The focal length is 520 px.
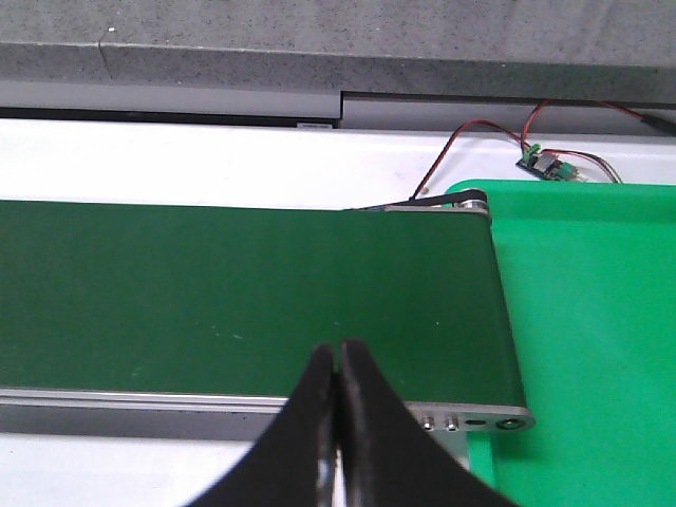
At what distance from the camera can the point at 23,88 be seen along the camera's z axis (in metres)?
0.540

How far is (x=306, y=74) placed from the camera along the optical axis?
499 mm

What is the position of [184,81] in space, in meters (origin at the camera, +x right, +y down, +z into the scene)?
(-0.147, -0.156, 0.512)

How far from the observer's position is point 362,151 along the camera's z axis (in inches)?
21.21

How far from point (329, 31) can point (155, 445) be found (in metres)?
0.394

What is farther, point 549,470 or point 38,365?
point 549,470

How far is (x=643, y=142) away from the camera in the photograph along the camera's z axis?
1.801 ft

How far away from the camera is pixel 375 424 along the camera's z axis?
0.079m

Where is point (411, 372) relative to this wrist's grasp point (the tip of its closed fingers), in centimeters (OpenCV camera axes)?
(4.2, 4.5, 19.0)

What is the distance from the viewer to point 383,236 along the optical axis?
0.375 m

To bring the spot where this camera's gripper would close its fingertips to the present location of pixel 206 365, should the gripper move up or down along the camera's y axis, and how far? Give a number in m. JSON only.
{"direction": "down", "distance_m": 0.042}

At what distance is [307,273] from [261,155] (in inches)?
8.54

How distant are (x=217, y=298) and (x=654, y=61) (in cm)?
44.3

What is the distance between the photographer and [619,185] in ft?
1.514

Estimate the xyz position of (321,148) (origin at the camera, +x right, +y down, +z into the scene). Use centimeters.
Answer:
(-1.3, -9.7, 54.0)

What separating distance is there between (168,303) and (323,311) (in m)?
0.100

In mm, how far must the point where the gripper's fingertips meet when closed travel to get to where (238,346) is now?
212

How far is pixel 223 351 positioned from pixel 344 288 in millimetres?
87

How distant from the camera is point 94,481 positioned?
1.079 feet

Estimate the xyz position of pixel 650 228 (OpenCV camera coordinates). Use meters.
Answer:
(0.280, -0.011, 0.465)

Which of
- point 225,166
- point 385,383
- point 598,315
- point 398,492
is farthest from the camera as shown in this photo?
point 225,166

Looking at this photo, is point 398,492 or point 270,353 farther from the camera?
point 270,353

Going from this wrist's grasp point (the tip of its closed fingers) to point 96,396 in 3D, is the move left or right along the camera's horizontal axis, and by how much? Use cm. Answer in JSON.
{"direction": "left", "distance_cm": 13.9}

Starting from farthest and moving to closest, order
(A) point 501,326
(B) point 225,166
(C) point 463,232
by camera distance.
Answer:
1. (B) point 225,166
2. (C) point 463,232
3. (A) point 501,326

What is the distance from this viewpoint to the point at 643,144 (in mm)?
546

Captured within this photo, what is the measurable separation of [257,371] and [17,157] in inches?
15.12

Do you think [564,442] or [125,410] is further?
[564,442]
